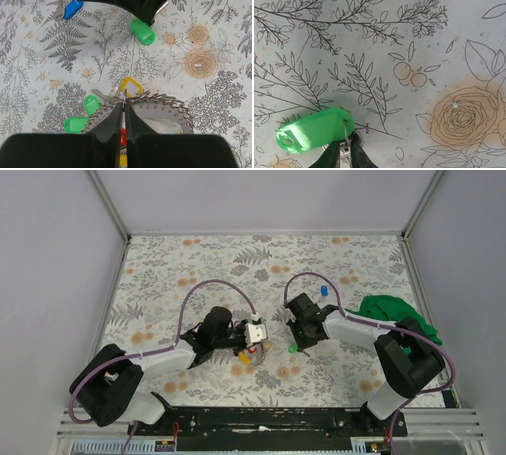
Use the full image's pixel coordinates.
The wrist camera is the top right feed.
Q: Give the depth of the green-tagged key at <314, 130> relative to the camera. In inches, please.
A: 5.7
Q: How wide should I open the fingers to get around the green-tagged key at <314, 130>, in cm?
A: 2.1
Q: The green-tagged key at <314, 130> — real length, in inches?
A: 1.9
